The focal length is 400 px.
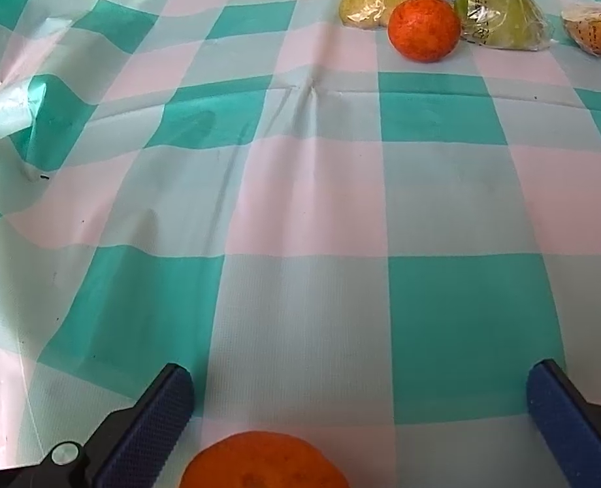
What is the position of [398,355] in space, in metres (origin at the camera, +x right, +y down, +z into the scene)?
(0.029, 0.033, 0.115)

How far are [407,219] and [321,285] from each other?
0.040 m

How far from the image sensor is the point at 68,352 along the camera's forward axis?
110 millimetres

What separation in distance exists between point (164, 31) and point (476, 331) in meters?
0.291

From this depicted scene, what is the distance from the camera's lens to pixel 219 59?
22.5 cm

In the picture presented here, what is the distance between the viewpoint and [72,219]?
15.9cm

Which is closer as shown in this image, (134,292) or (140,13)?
(134,292)

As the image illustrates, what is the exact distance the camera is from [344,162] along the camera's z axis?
0.161 meters

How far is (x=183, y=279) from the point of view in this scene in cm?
13.9

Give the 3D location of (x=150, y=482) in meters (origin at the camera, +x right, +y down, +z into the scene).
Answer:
(-0.039, 0.057, 0.081)

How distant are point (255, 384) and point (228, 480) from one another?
0.041 meters

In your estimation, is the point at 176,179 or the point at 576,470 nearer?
the point at 576,470

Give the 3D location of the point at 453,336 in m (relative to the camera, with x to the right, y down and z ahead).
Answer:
(0.047, 0.029, 0.116)

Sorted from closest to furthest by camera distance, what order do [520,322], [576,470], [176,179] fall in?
[576,470]
[520,322]
[176,179]

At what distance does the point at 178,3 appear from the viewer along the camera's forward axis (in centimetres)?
28.5

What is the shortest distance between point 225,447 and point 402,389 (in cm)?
5.4

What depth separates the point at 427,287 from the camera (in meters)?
0.126

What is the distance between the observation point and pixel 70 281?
0.436 ft

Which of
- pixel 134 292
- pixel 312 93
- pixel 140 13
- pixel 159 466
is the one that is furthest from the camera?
pixel 140 13

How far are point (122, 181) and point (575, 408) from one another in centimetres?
18.8

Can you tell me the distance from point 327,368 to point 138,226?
0.093 meters

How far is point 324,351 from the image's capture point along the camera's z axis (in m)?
0.119

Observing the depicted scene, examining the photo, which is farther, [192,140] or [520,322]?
[192,140]
